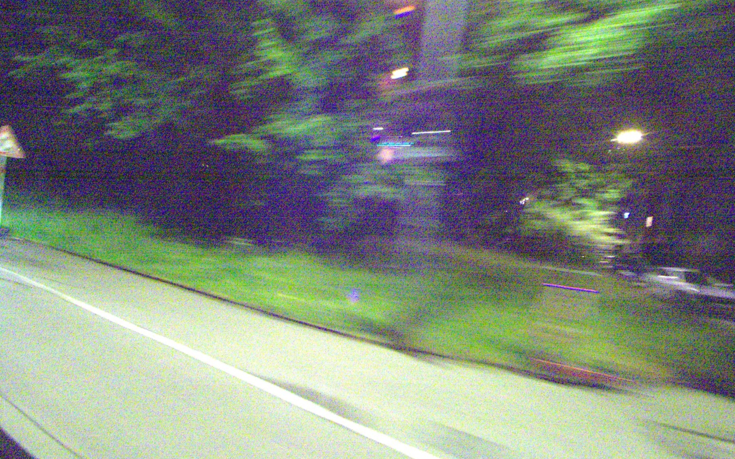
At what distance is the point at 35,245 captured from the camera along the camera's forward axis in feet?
31.7

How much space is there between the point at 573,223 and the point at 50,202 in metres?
19.6

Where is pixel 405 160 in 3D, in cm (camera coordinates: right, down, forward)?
(48, -84, 538)

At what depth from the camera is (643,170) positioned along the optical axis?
1062 centimetres

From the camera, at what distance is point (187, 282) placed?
734 centimetres

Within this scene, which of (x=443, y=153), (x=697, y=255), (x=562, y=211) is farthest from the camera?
(x=562, y=211)

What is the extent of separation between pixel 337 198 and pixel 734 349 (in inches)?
274

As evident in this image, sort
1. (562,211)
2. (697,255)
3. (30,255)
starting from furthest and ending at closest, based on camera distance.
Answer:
(562,211), (30,255), (697,255)

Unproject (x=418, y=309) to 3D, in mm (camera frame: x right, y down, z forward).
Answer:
(666, 1008, 5566)

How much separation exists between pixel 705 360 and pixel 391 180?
18.5 ft

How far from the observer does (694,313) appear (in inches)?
296

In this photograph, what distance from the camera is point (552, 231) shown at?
57.9 feet

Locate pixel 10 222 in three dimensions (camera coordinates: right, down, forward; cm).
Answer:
(-982, -19, 1131)

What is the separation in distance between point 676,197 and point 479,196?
3682 centimetres

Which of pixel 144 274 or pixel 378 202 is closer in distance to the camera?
pixel 144 274

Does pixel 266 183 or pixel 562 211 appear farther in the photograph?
pixel 562 211

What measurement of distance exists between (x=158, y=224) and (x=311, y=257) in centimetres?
564

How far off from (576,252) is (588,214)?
1.59 m

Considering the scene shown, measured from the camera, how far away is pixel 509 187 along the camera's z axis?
21.2 m

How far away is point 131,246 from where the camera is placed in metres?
9.52

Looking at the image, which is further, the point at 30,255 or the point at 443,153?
the point at 30,255

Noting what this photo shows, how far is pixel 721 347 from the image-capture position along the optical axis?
252 inches

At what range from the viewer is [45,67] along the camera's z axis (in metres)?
11.1
